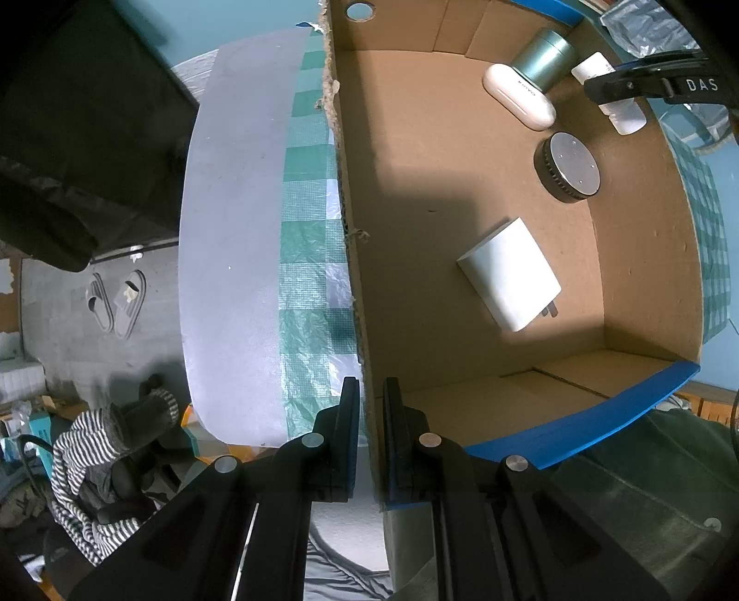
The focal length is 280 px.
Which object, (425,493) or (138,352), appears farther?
(138,352)

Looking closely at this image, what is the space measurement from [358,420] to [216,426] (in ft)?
0.486

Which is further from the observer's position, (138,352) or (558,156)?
(138,352)

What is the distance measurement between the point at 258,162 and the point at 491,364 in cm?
22.5

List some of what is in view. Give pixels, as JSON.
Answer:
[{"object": "bottle", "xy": [628, 119]}, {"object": "green tin", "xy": [545, 58]}]

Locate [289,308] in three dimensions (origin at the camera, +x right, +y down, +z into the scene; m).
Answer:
(-0.052, -0.002, 0.182)

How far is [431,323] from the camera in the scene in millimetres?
184

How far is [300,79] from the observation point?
0.585ft

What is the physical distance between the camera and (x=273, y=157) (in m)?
0.180

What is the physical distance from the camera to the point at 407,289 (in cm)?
18.3

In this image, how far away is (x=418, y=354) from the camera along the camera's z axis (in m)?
0.183

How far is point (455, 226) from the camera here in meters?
0.185

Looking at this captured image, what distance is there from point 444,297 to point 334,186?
0.107 m

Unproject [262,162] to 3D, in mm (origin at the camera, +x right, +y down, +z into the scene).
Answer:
(-78, -110, 180)

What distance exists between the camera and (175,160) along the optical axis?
619mm

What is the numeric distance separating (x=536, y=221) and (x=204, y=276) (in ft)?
0.838

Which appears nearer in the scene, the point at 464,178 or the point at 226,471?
the point at 226,471

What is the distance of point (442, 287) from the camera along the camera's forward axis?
7.25 inches
